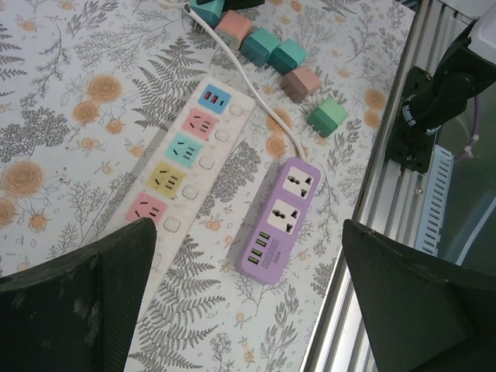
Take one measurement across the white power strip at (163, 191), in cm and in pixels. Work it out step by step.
Actual size ≈ 7.6 cm
Endpoints: (138, 178), (198, 210)
Apparent size = √((198 − 138)² + (210 − 178)²) = 68 px
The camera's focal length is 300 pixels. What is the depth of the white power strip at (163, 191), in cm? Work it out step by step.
Depth = focal length × actual size / apparent size = 300 × 7.6 / 68 = 33.5 cm
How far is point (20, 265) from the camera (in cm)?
31.2
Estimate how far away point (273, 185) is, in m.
0.392
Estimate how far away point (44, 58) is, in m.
0.387
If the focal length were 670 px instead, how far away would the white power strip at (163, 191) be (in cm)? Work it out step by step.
Depth = focal length × actual size / apparent size = 670 × 7.6 / 68 = 74.9 cm
